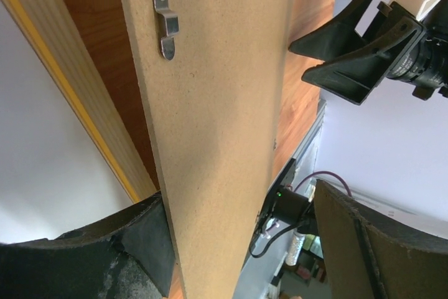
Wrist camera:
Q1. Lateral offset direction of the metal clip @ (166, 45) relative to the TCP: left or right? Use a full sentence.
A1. Relative to my fingers, the metal clip @ (166, 45) is on my left.

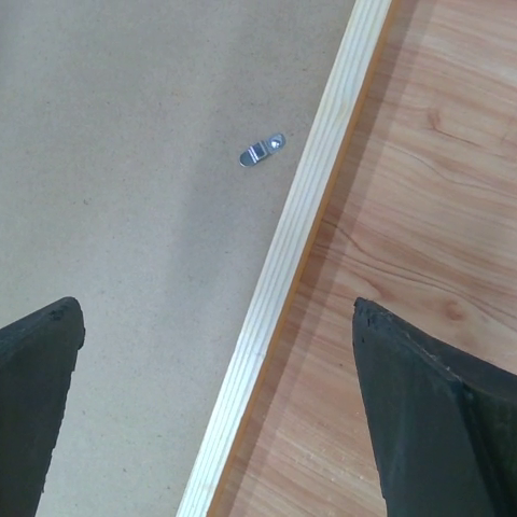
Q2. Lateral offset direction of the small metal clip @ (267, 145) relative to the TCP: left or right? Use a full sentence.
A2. Relative to my fingers, the small metal clip @ (267, 145) is on my right.

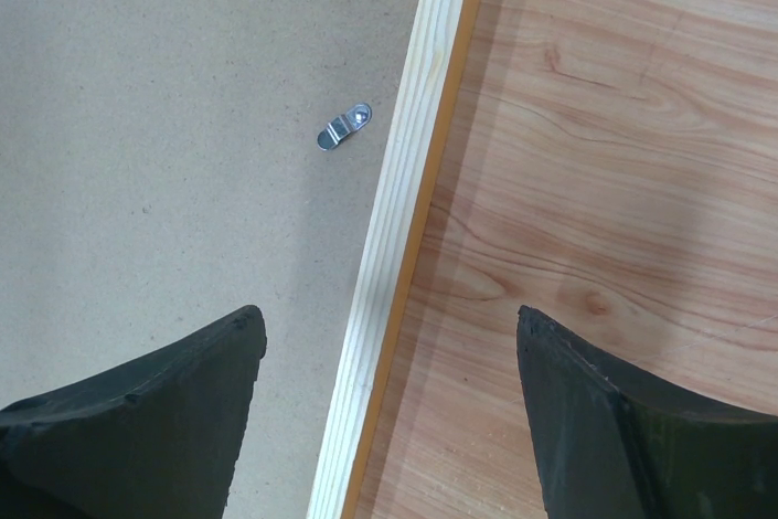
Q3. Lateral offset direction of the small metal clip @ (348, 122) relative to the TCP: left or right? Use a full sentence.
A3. Relative to my fingers, the small metal clip @ (348, 122) is on my left.

